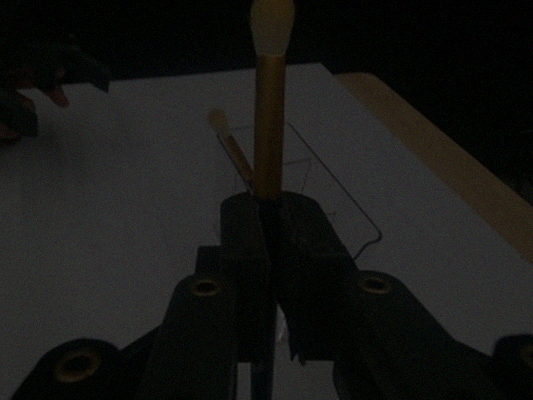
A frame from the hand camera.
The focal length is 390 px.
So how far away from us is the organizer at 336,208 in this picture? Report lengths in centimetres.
26.6 centimeters

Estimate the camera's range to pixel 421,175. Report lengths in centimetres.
45.2 centimeters

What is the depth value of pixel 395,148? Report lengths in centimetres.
48.2 centimeters

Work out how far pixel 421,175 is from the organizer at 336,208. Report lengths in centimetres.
22.8 centimeters

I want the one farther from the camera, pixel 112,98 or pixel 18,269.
Pixel 112,98

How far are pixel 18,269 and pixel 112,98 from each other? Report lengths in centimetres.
26.5 centimeters

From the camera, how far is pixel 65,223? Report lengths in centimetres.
33.4 centimeters

